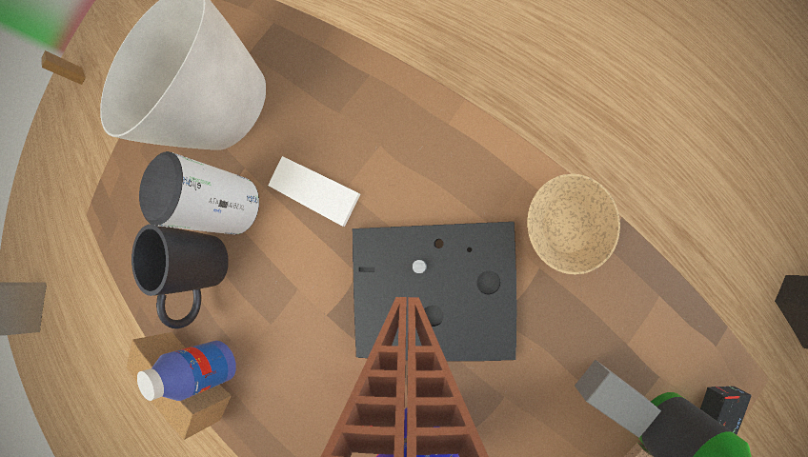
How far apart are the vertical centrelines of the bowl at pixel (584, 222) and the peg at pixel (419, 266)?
about 13.8 cm
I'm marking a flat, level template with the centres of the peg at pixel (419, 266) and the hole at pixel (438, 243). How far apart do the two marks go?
about 2.6 cm
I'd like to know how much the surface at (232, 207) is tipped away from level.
about 90 degrees
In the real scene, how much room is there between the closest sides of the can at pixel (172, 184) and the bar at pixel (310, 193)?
about 1.6 cm
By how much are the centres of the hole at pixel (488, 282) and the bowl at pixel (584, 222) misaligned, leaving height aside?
about 8.8 cm
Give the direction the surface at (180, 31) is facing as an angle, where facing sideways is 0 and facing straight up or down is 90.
about 9 degrees
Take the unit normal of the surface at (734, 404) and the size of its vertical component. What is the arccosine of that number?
about 0 degrees
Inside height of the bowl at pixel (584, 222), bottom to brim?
about 2.5 cm
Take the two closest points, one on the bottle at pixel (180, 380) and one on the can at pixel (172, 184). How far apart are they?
about 13.1 cm
